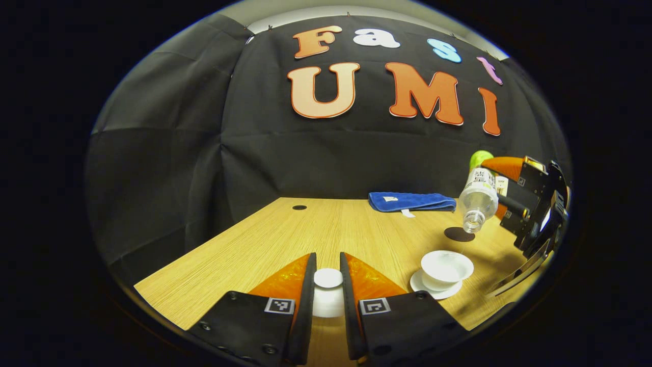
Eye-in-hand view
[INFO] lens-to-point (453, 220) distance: 41.9 cm
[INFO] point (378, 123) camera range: 60.4 cm
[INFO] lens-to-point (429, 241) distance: 32.7 cm
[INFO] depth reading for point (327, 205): 67.0 cm
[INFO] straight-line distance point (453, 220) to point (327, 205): 49.5 cm
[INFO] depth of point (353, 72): 54.2 cm
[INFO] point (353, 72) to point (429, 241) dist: 77.1 cm
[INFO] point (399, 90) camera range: 52.6 cm
